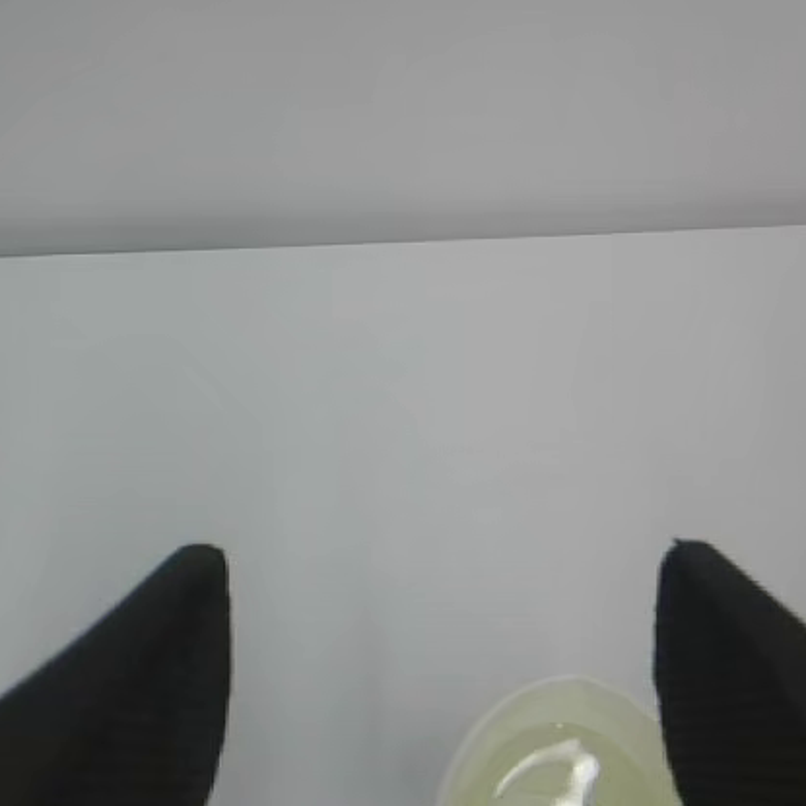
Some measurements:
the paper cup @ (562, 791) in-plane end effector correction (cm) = 3.9 to the right and 15.8 down
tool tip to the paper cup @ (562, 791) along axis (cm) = 13.0
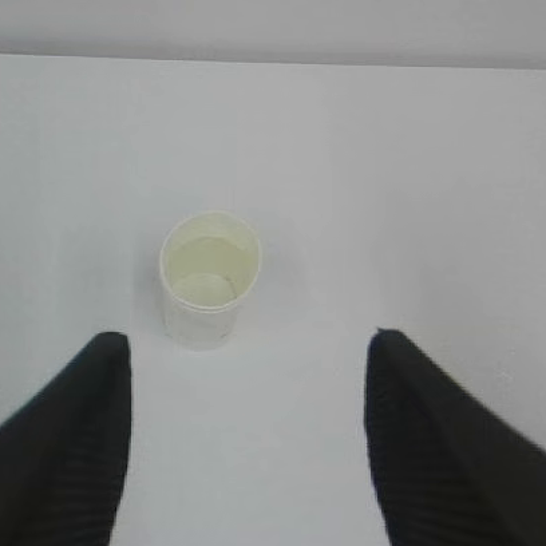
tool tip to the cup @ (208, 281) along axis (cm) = 34.1
